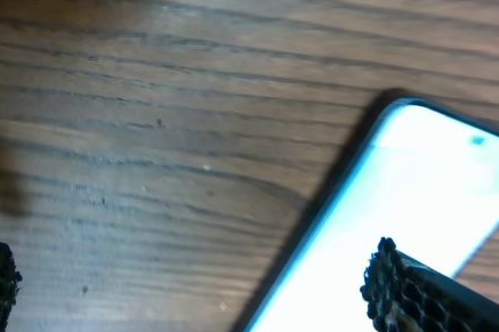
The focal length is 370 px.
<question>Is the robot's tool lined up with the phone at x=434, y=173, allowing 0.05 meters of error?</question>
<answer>No.</answer>
